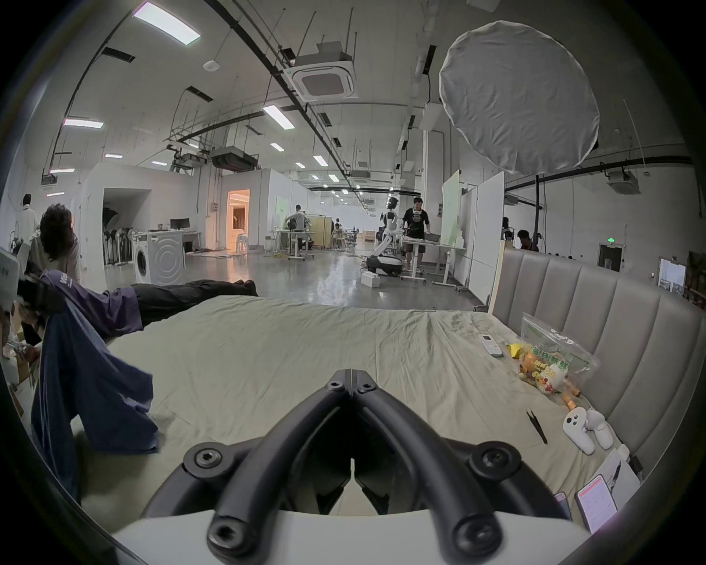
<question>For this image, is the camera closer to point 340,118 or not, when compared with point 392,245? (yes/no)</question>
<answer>no</answer>
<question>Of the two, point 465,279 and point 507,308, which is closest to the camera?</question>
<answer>point 507,308</answer>
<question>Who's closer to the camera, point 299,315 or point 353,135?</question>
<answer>point 299,315</answer>
